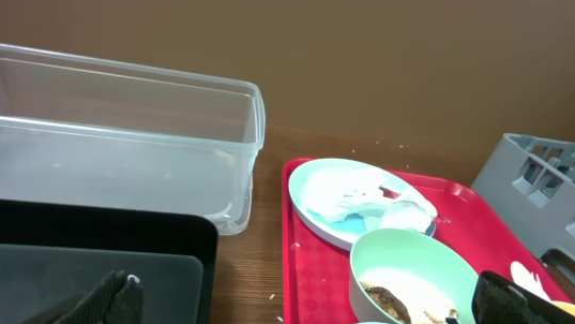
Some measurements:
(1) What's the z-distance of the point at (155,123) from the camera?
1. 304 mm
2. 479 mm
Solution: 2
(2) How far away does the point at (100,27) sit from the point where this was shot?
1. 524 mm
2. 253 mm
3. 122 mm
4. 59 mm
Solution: 1
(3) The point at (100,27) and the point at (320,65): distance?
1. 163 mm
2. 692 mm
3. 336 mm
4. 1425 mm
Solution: 3
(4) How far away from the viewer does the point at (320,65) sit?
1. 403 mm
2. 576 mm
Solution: 2
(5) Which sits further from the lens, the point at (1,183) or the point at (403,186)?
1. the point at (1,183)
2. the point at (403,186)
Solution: 2
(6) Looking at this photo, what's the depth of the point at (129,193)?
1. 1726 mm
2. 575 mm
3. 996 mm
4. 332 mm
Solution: 4
